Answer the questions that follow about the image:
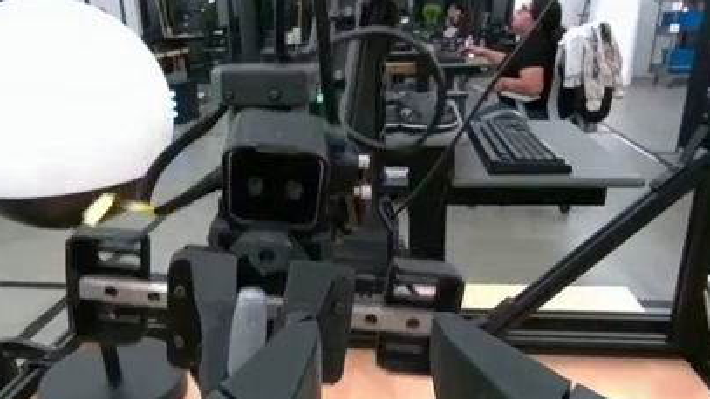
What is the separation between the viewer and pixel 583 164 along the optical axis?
120.7 cm

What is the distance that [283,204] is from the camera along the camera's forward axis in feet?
0.89

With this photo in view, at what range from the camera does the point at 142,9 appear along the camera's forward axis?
5056 millimetres

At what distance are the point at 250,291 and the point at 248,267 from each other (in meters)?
0.03

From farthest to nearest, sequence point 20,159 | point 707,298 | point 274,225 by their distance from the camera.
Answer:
point 707,298
point 20,159
point 274,225

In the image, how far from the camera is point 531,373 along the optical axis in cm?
7.7

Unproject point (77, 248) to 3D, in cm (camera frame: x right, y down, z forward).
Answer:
(-12.8, 2.2, 25.0)

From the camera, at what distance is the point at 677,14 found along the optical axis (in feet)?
17.40

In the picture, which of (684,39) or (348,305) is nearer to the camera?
(348,305)

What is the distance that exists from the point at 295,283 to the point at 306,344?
16.3cm

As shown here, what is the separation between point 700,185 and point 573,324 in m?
0.22

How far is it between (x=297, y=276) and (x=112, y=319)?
9.5 cm

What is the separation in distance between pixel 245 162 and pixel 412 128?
100.3 centimetres

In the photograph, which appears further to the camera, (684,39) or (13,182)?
(684,39)

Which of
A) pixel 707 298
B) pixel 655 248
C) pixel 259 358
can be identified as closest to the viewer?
pixel 259 358

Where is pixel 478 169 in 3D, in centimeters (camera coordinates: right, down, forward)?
(25.6, -6.0, 120.5)

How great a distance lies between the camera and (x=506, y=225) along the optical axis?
137.77 inches

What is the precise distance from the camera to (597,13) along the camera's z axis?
5235 mm

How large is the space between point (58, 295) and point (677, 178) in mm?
2823

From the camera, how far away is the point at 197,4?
16.962 feet

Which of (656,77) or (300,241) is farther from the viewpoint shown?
(656,77)

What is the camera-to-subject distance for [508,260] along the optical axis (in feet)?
9.80

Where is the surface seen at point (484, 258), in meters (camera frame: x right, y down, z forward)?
(0.675, 0.318, 3.014)
